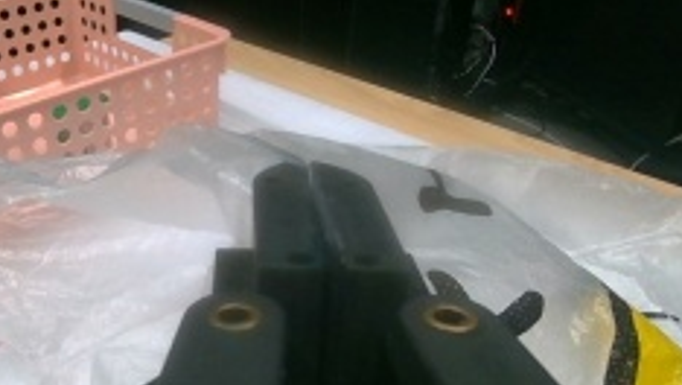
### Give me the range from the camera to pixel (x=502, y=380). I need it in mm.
64 millimeters from the camera.

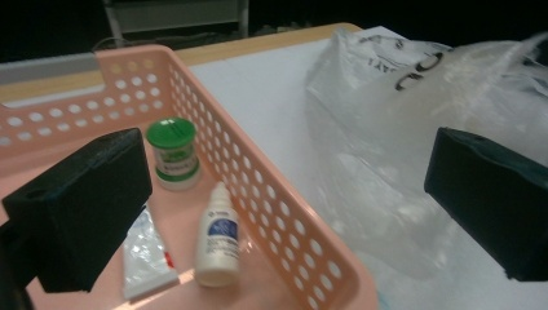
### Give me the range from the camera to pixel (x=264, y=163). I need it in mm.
179 millimeters from the camera.

